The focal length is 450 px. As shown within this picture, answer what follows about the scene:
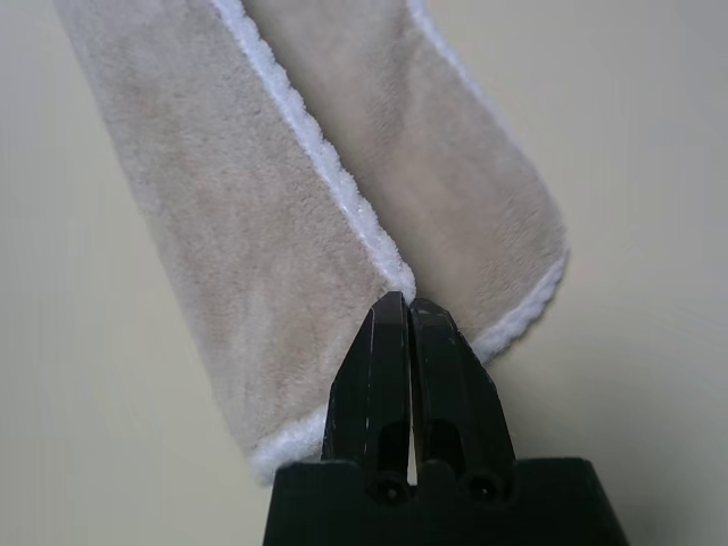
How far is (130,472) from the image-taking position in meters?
0.171

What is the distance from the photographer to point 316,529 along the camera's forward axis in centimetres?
5.9

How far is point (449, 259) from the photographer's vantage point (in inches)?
6.78

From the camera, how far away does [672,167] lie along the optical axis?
0.644 feet

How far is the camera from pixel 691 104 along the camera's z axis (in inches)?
8.09

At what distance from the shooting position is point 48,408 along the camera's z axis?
0.180 m

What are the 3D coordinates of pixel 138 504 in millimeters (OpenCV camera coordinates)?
(-84, 89, 168)

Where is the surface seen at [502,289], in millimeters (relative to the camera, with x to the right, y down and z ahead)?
(54, 7, 167)

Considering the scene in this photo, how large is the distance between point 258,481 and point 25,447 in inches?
3.82

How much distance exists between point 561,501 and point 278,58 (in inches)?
8.65

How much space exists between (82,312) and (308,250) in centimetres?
10.8

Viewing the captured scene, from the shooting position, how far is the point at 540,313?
0.180 meters

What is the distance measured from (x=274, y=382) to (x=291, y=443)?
2.1 cm

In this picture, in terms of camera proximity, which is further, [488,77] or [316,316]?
[488,77]

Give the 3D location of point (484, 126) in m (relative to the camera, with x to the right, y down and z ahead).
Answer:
(0.058, -0.066, 0.203)

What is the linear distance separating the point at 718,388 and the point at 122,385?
0.235 metres

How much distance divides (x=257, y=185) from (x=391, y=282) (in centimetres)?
6.9

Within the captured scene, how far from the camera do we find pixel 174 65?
194 millimetres

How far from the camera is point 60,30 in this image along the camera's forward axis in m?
0.239
